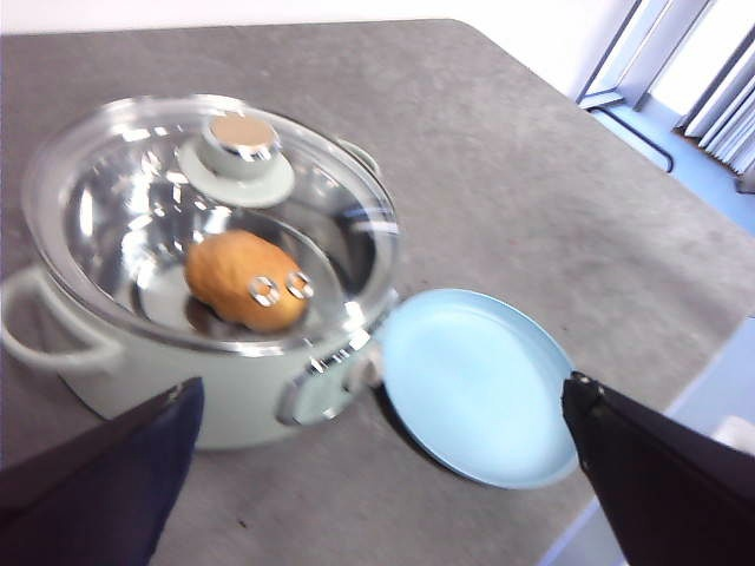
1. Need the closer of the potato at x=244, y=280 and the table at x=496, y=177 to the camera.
The nearer one is the potato.
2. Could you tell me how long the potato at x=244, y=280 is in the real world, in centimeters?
Around 9.5 centimeters long.
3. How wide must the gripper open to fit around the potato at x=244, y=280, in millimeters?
65 millimeters wide.
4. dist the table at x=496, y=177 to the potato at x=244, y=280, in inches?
About 19.2 inches apart.
